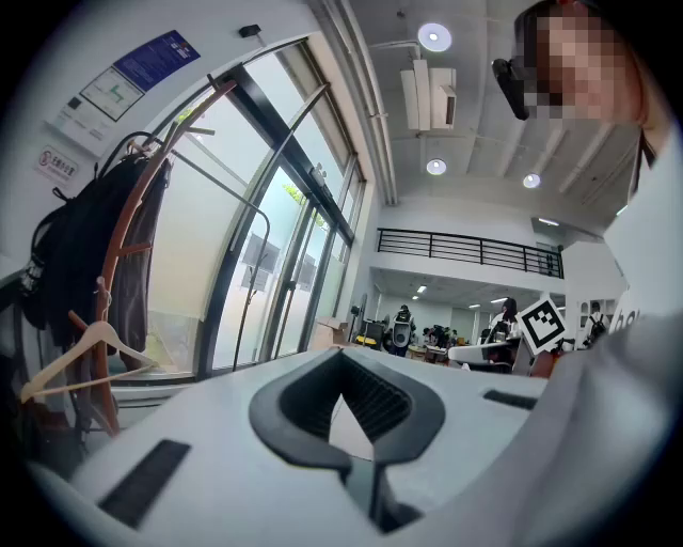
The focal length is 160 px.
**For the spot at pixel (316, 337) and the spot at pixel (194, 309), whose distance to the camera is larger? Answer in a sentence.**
Seen from the camera, of the spot at pixel (316, 337) and the spot at pixel (194, 309) the further one is the spot at pixel (316, 337).

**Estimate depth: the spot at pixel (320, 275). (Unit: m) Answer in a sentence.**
The spot at pixel (320, 275) has a depth from the camera of 2.67 m.

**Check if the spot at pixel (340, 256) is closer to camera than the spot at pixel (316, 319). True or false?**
False

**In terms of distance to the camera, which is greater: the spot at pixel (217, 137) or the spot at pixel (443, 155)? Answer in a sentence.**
Comparing how far the spot at pixel (217, 137) and the spot at pixel (443, 155) are from the camera, the farther is the spot at pixel (443, 155).

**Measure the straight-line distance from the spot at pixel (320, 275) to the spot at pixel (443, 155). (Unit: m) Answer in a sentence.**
Between the spot at pixel (320, 275) and the spot at pixel (443, 155), the distance is 5.23 m.

